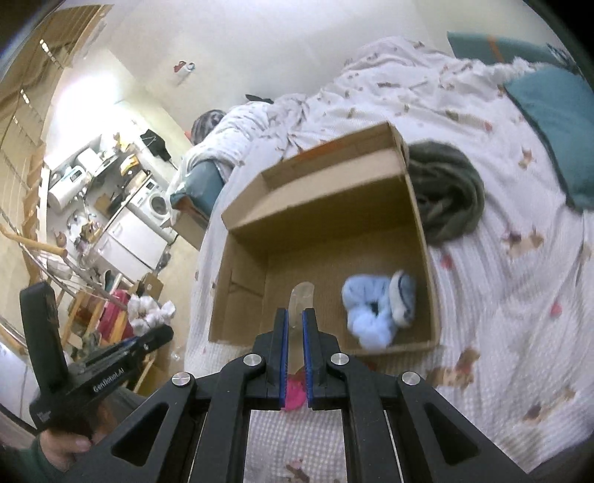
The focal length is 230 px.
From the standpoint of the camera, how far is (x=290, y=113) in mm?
1074

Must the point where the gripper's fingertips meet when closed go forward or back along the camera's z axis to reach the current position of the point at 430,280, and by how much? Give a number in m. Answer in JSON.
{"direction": "forward", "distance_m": 0.039}

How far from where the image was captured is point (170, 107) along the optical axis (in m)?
1.364

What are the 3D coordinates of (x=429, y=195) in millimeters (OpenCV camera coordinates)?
(204, -94, 296)

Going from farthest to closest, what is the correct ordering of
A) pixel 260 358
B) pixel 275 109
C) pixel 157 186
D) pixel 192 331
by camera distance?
pixel 157 186, pixel 275 109, pixel 192 331, pixel 260 358

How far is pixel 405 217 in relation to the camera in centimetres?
28.9

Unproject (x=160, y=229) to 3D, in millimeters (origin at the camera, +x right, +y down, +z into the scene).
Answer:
(-1730, -370, 2571)

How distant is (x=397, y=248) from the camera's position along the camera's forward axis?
0.983ft

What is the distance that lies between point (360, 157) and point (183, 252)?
2356 millimetres

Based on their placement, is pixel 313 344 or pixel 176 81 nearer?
pixel 313 344

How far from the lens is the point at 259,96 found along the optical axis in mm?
1341

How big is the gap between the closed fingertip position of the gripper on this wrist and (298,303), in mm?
10

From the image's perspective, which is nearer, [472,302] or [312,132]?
[472,302]

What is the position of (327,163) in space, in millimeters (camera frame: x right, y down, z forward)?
(63, -184, 418)

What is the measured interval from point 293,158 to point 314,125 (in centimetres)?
58.2

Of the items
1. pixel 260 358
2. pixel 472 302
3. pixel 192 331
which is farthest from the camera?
pixel 192 331

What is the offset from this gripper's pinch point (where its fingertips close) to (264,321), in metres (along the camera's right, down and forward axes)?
(-0.053, 0.073, 0.250)

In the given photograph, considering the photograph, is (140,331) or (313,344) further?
(140,331)

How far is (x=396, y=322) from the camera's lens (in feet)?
0.748

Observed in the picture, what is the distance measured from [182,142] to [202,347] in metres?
3.735

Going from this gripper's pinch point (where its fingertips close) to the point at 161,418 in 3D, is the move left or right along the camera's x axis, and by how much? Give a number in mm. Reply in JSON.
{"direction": "left", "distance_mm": 43}

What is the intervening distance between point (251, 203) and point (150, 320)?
0.994 ft

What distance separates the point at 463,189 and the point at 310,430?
14.81 inches

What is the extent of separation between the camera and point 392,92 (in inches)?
27.77

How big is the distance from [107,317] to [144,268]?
0.931m

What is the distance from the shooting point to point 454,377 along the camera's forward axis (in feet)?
0.567

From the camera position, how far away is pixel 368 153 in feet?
1.230
